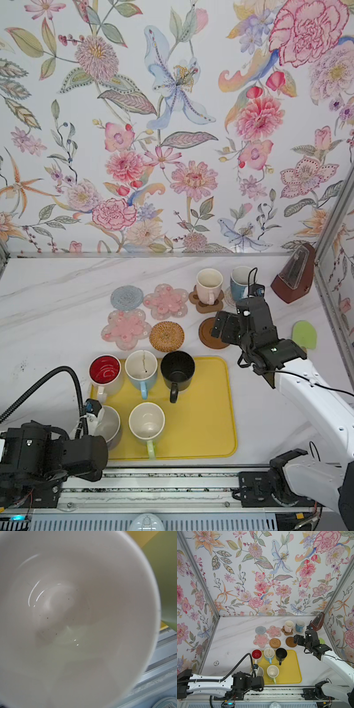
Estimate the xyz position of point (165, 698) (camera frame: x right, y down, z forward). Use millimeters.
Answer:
(122, 118, 192)

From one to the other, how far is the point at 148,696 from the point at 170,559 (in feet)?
0.63

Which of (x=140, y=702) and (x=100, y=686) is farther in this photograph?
(x=140, y=702)

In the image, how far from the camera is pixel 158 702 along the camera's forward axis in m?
0.19

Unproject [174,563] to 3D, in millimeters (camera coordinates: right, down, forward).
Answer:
(51, -31, 70)

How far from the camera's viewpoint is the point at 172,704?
18.2cm

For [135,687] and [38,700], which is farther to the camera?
[135,687]

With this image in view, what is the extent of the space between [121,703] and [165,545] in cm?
19.2

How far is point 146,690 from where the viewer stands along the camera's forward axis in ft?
0.60

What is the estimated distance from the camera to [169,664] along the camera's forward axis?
7.64 inches

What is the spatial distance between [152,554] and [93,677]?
0.10 meters

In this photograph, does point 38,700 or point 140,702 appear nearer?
point 38,700

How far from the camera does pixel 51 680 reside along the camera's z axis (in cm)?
6.2

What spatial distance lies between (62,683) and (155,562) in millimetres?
102

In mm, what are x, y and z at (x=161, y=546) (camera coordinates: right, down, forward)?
(51, -49, 82)

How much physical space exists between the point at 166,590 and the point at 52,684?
94mm

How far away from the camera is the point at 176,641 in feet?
0.64

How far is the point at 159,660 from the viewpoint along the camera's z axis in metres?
0.19

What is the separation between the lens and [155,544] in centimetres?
8.9

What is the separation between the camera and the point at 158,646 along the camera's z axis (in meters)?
0.19
